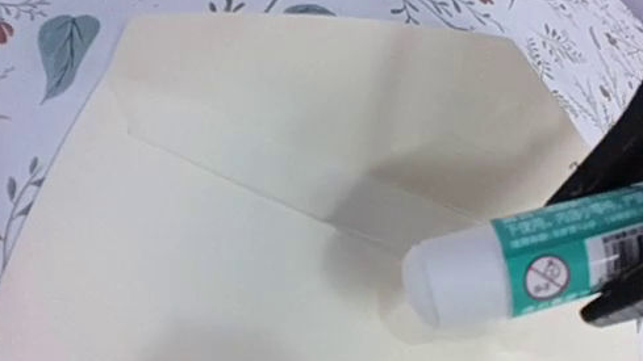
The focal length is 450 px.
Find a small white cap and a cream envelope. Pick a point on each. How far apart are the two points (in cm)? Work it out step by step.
Small white cap: pixel (455, 280), depth ≈ 8.8 cm
Cream envelope: pixel (199, 309), depth ≈ 9.7 cm
Gap in the image plane ≈ 5.7 cm
Depth gap = 9.7 - 8.8 = 0.9 cm
Distance = √(gap in the image plane² + depth gap²) = √(5.7² + 0.9²) = 5.8 cm
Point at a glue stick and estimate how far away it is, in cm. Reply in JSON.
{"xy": [543, 257], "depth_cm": 8.5}
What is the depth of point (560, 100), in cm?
21.7
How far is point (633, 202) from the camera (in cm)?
8.4
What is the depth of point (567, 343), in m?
0.146
